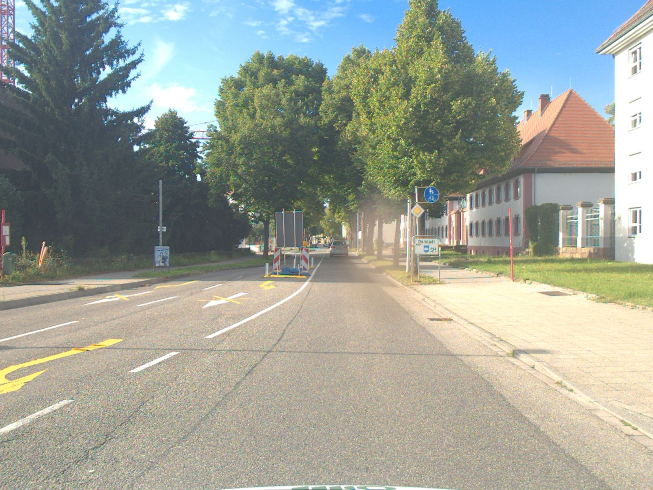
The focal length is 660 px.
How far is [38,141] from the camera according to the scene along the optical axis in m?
35.1

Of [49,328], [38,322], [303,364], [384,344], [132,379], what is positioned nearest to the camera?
[132,379]

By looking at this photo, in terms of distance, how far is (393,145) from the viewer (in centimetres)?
2556

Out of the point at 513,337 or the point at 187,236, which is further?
the point at 187,236

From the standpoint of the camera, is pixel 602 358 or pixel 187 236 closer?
pixel 602 358

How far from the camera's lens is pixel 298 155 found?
48.6m

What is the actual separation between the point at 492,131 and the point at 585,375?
18341 mm

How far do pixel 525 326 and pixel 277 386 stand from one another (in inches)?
268

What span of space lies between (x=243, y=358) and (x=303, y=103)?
1623 inches

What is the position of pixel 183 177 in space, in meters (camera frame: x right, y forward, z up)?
(-12.82, 58.81, 5.81)

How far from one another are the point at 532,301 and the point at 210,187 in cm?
3480

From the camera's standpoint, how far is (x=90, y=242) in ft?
117

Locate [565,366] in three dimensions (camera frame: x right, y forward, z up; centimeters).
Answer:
(305, 850, -148)

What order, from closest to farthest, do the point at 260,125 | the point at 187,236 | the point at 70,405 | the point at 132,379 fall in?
the point at 70,405
the point at 132,379
the point at 260,125
the point at 187,236

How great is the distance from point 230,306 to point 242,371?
809cm

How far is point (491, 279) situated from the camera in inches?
1024

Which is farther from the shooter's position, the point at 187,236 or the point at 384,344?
the point at 187,236

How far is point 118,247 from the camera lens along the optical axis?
117 feet

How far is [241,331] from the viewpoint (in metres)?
11.7

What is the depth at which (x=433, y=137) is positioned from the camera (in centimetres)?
2560

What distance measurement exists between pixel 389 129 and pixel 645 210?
16.5 metres

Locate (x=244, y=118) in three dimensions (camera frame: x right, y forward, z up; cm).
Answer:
(-627, 5005, 921)

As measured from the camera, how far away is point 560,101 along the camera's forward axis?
60.0 meters
